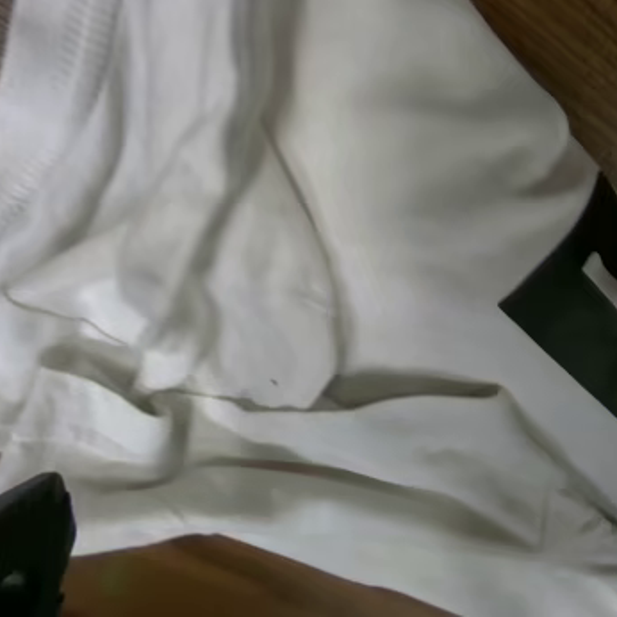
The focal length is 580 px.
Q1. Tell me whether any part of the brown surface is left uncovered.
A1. Yes, some of the brown surface is visible around the edges of the cloth.

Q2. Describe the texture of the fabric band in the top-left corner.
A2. The band has a ribbed texture with fine, closely spaced ridges.

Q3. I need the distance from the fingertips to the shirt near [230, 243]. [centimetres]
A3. 9.3 cm

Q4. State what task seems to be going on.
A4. A gripper seems to be handling a piece of clothing, perhaps to fold it or straighten it out.

